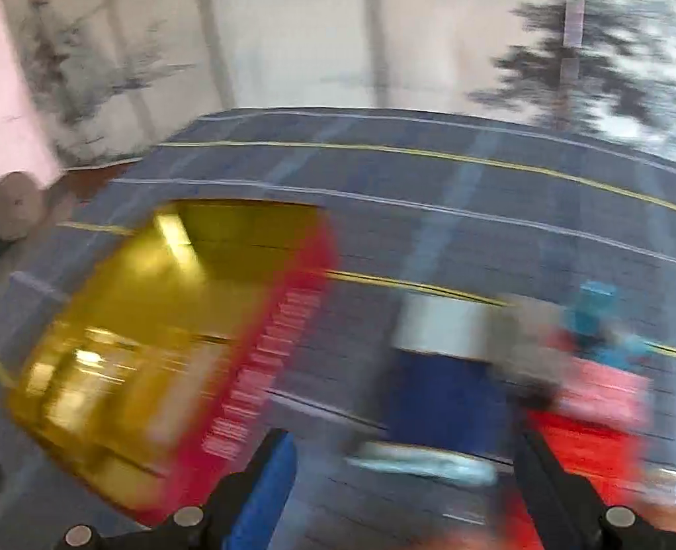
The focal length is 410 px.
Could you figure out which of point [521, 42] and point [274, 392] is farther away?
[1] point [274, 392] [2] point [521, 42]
2
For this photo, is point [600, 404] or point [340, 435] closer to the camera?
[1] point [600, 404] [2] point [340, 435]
1
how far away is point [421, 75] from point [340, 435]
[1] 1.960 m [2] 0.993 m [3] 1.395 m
2
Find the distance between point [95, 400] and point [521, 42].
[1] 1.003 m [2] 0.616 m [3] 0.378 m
1
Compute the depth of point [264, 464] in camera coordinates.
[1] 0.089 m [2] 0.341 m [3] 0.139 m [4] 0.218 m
1
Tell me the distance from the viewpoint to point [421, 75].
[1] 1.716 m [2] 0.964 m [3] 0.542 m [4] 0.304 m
2
